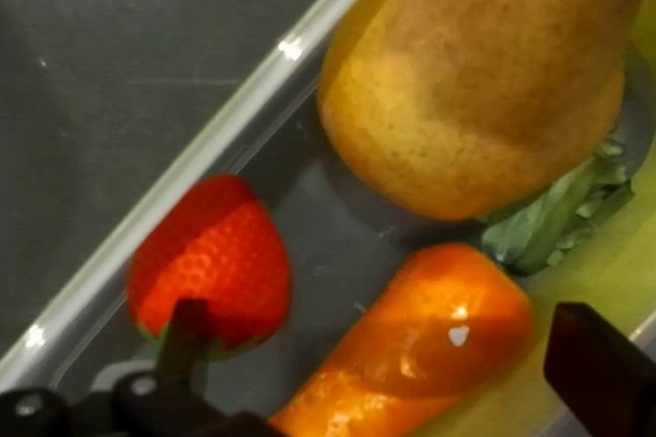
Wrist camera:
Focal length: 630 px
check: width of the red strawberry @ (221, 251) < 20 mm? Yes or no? no
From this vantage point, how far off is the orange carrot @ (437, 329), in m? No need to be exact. 0.17 m
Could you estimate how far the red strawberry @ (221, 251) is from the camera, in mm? 159 mm
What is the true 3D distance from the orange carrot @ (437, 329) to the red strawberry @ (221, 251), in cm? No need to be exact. 6 cm
